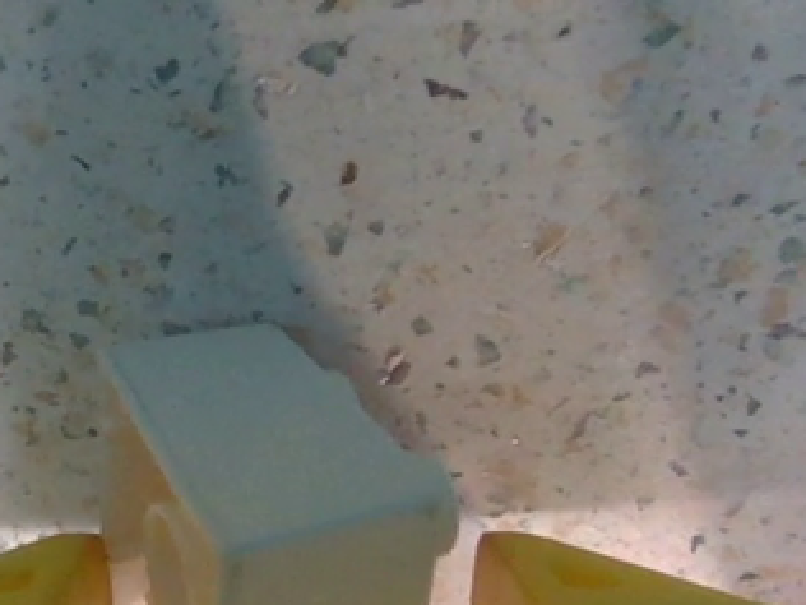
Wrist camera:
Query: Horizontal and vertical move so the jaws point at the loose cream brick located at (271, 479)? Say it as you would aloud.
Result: Left zero centimetres and up two centimetres
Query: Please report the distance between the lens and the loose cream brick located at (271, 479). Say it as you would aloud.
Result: Seven centimetres
